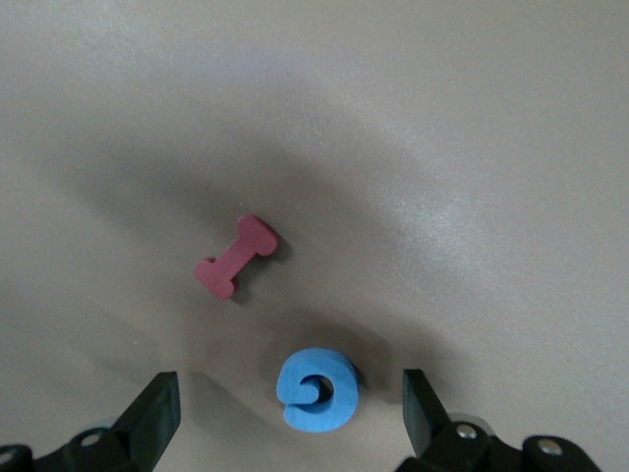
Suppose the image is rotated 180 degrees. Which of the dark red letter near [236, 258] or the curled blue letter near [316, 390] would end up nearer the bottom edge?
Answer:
the dark red letter
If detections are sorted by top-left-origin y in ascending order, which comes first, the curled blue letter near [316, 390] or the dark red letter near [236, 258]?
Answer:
the dark red letter
